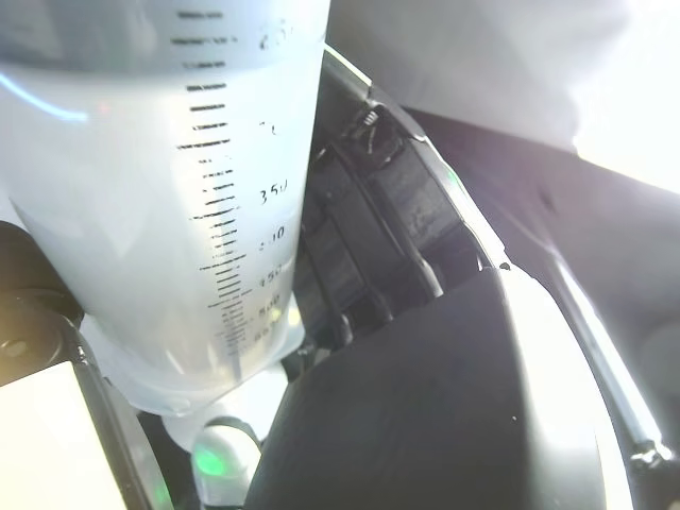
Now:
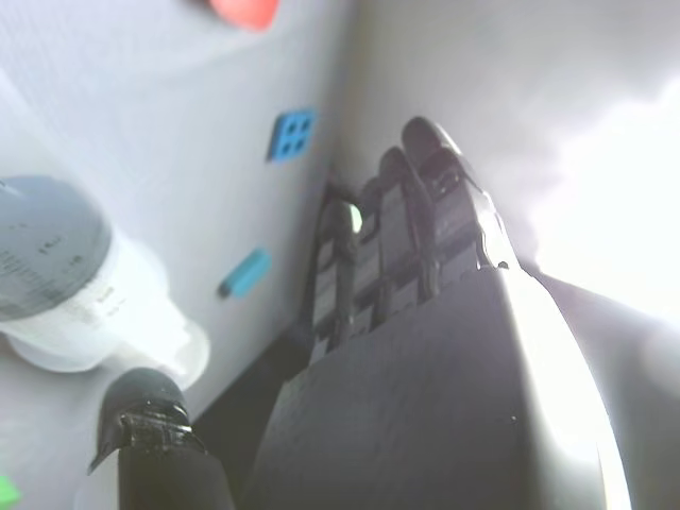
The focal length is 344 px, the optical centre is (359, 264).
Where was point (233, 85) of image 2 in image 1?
out of view
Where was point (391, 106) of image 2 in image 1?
out of view
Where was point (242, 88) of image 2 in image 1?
out of view
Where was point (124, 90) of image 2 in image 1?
out of view
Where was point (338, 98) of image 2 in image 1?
out of view
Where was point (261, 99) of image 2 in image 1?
out of view
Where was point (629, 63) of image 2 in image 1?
out of view
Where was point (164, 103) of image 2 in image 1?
out of view
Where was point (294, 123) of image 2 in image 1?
out of view
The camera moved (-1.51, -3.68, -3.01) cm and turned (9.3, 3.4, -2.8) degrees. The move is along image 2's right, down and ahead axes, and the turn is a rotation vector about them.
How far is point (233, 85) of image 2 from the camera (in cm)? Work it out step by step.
In image 1: out of view, so can't triangulate
Depth by eye ≈ 21.5 cm
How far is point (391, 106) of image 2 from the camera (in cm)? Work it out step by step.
In image 1: out of view, so can't triangulate
Depth by eye ≈ 36.5 cm
